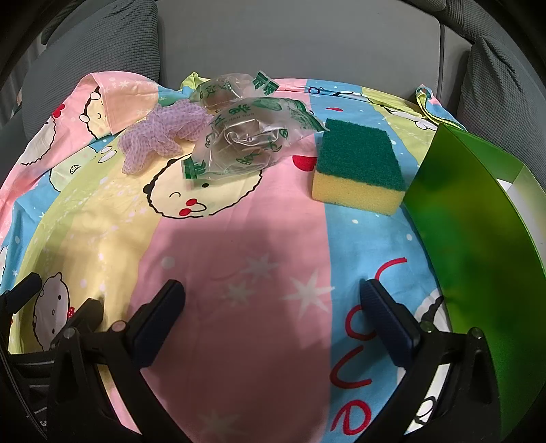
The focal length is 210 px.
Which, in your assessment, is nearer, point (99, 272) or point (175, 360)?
point (175, 360)

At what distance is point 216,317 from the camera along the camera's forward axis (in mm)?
98

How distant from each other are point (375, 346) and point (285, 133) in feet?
0.490

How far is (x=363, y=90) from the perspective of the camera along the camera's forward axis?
14.05 inches

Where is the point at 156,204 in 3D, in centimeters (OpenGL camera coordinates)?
(-9.7, 1.5, -15.2)

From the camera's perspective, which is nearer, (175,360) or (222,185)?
(175,360)

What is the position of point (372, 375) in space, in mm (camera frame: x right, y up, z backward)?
(49, -76, -75)

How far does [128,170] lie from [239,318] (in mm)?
173

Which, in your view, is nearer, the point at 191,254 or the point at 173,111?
the point at 191,254

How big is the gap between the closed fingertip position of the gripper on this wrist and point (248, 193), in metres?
0.068

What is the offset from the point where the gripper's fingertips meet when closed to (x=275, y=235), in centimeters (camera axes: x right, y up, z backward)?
(0.0, 2.8, -0.2)

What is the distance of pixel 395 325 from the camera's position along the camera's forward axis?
6.6 centimetres

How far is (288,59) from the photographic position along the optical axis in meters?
0.369

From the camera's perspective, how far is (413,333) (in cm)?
5.7

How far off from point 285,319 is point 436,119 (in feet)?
1.478

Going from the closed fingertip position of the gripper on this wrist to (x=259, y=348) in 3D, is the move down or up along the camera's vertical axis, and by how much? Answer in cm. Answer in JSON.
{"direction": "down", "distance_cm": 2.5}

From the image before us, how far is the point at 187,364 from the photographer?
81 millimetres

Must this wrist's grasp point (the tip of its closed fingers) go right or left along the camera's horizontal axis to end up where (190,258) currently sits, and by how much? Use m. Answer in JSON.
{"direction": "left", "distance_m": 0.053}

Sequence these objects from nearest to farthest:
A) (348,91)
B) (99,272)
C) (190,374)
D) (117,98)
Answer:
(190,374) → (99,272) → (117,98) → (348,91)

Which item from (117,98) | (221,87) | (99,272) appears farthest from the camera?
(117,98)

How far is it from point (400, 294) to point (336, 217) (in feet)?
0.218

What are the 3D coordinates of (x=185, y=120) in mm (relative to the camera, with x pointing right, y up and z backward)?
(-84, 96, -168)

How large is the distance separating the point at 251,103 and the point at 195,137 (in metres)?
0.081

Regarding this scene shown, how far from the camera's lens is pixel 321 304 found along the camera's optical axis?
0.102 meters

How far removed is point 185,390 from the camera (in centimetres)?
7.1

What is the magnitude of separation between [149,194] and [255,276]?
0.403 feet

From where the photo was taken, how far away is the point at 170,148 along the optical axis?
0.179 metres
